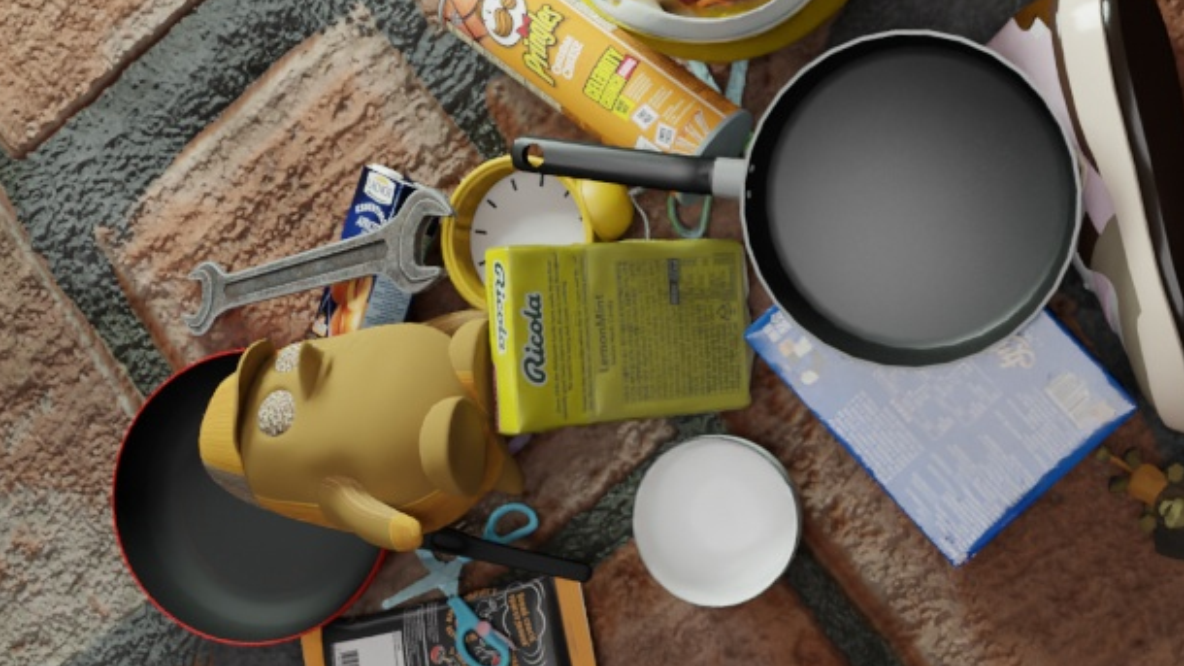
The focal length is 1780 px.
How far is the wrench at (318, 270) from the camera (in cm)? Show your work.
Edge pixels: (201, 299), (452, 214)
Physical size across the view ≈ 18.7 cm
Size in the image = sqrt((452 - 201)^2 + (299 - 214)^2) = 265 px
Depth = focal length * physical size / size in the image = 1780 * 18.7 / 265 = 125.6 cm
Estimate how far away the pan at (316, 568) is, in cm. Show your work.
Edge pixels: (209, 356), (576, 580)
Physical size across the view ≈ 30.5 cm
Size in the image = sqrt((576 - 209)^2 + (580 - 356)^2) = 430 px
Depth = focal length * physical size / size in the image = 1780 * 30.5 / 430 = 126.3 cm
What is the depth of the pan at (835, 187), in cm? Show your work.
Edge pixels: (518, 170), (969, 40)
Physical size across the view ≈ 29.1 cm
Size in the image = sqrt((969 - 518)^2 + (170 - 40)^2) = 469 px
Depth = focal length * physical size / size in the image = 1780 * 29.1 / 469 = 110.4 cm
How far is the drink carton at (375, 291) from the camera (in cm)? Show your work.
Edge pixels: (385, 166), (334, 335)
Physical size across the view ≈ 12.5 cm
Size in the image = sqrt((385 - 334)^2 + (335 - 166)^2) = 177 px
Depth = focal length * physical size / size in the image = 1780 * 12.5 / 177 = 125.7 cm
